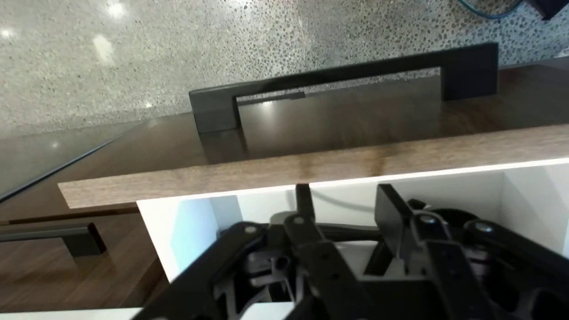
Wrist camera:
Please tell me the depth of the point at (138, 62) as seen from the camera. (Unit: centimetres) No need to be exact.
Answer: 103 centimetres
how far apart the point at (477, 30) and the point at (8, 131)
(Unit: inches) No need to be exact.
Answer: 62 inches
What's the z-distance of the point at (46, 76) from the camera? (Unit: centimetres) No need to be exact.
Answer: 109 centimetres
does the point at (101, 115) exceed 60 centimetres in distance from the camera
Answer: yes
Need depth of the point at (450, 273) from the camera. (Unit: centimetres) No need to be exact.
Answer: 9 centimetres
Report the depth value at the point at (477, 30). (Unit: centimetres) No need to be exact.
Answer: 85 centimetres
